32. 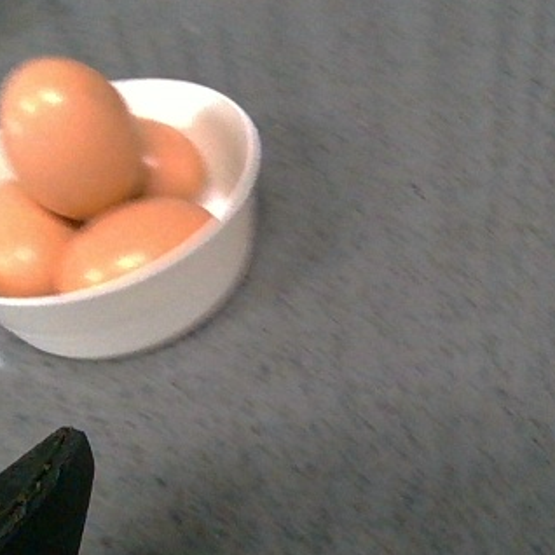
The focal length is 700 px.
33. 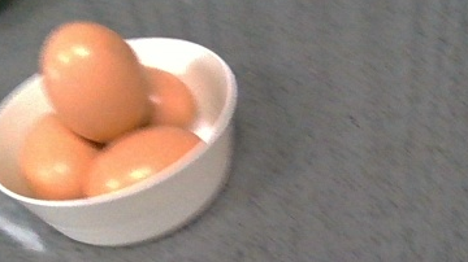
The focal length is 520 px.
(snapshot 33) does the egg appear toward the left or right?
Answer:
Left.
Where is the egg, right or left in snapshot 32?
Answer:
Left.
